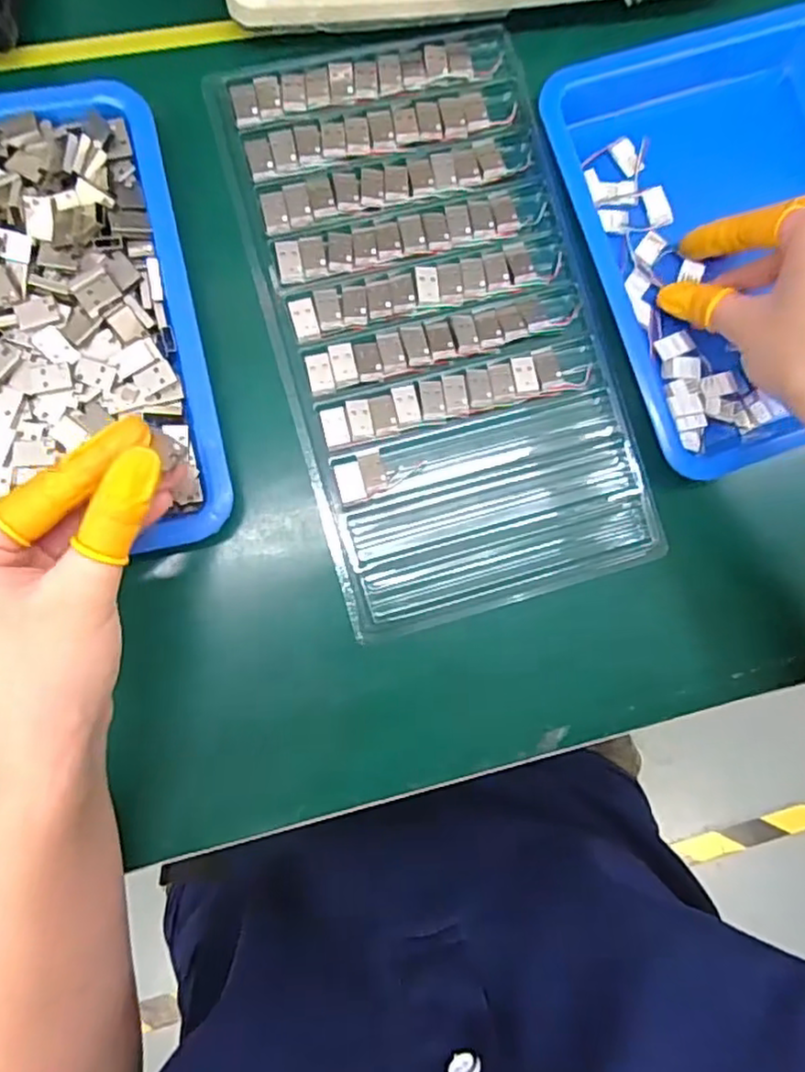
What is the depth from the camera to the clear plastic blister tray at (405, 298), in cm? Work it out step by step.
Edges: (354, 46), (515, 604)
Physical size parallel to the image plane: about 29.4 cm
Apparent size = sqrt((515 - 354)^2 + (604 - 46)^2) = 581 px
Focal length: about 660 px
Distance from the camera = focal length * physical size / apparent size = 660 * 29.4 / 581 = 33.4 cm
